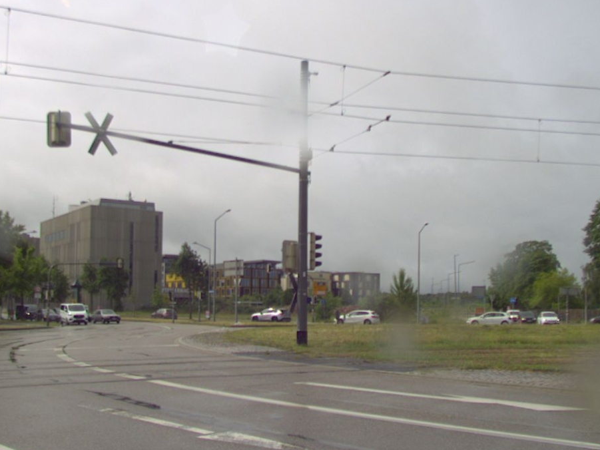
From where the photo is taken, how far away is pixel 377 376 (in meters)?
13.1

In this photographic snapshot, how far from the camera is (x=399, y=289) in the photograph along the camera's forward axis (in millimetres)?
79116

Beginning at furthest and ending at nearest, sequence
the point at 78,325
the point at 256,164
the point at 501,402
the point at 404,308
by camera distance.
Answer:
the point at 404,308 > the point at 78,325 > the point at 256,164 > the point at 501,402

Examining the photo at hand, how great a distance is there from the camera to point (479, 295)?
76801 mm

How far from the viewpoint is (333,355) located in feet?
60.0

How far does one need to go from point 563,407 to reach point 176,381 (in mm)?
6699

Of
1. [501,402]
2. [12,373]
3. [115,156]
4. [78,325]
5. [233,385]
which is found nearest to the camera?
[501,402]

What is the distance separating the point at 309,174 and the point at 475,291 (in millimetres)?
59871

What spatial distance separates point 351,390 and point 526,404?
2686 mm

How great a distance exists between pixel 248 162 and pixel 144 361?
6.63 m

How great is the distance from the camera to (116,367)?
590 inches

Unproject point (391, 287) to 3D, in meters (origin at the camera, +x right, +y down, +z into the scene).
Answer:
(10.64, 7.20, 79.86)

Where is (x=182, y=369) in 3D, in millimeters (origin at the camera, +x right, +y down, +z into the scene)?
(-2561, 3061, 14106)

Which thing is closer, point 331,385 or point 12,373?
point 331,385

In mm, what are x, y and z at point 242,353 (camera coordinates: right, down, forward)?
(-1629, 3496, 18261)

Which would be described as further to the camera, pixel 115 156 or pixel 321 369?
pixel 115 156

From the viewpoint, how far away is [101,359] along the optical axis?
16.9m

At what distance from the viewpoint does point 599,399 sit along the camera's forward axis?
10.5 metres

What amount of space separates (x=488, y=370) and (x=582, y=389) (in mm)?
2974

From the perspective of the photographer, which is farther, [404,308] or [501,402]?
[404,308]

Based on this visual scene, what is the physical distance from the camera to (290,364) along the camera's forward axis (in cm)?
1585

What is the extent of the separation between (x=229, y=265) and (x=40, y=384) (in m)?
38.8

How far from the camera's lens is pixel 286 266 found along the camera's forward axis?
813 inches
